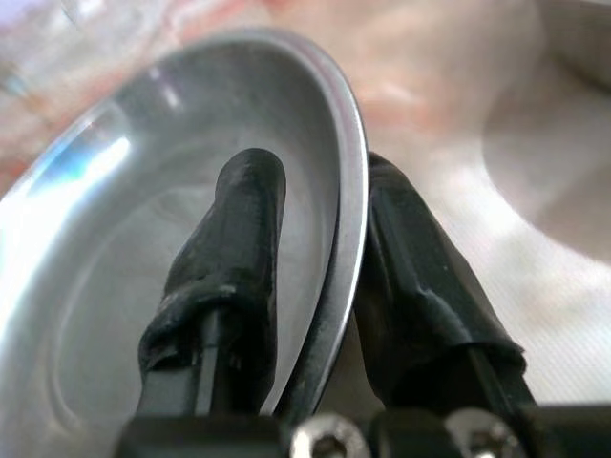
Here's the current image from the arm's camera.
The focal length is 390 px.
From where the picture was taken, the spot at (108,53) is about 0.354 meters away.
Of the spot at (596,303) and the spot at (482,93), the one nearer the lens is the spot at (596,303).
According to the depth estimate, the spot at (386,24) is 0.181 meters from the camera.
